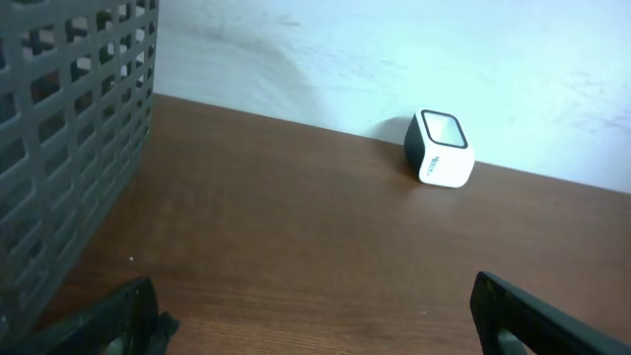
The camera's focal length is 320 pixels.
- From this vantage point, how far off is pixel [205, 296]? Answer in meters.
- Roughly 0.270 meters.
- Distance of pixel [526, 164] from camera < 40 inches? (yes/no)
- yes
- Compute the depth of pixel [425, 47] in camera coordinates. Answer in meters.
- It's 0.549 meters away.
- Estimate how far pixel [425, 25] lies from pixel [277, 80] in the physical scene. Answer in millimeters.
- 269 millimeters
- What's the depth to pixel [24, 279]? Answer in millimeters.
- Maybe 184 millimeters.
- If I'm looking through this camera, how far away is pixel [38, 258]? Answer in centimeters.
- It's 19.4 centimeters away.
